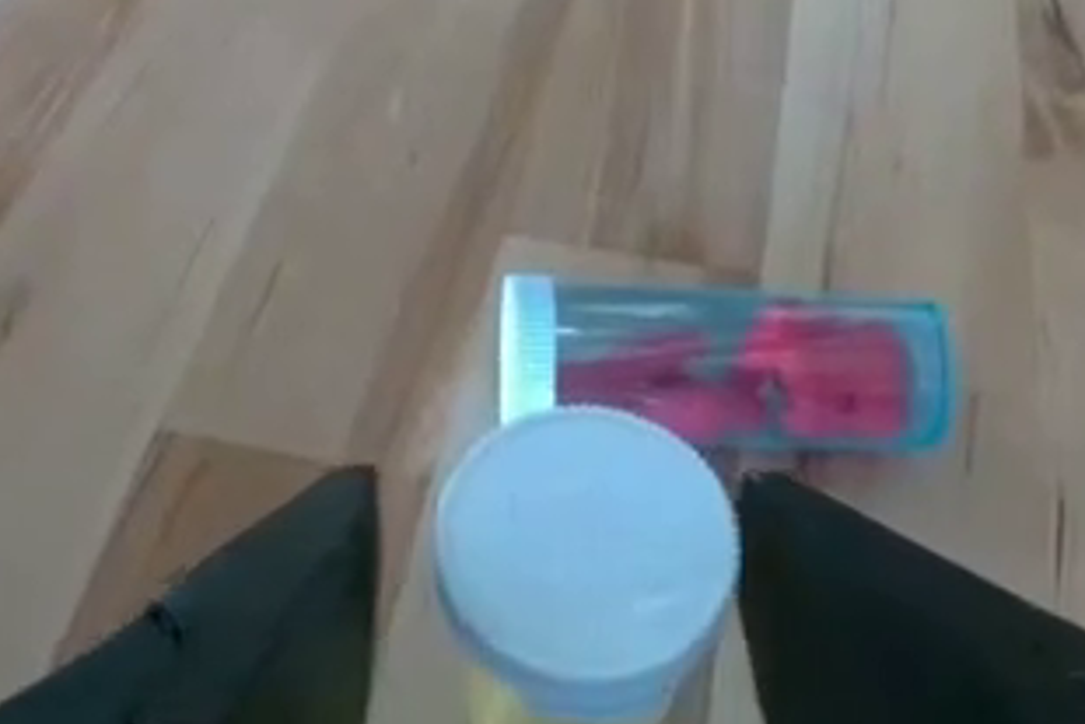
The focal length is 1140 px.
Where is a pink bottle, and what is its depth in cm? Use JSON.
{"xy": [747, 365], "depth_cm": 16.0}
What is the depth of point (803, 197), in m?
0.20
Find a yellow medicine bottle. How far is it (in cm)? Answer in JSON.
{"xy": [572, 617], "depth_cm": 9.4}
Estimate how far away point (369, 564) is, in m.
0.09
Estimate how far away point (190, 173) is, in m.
0.21
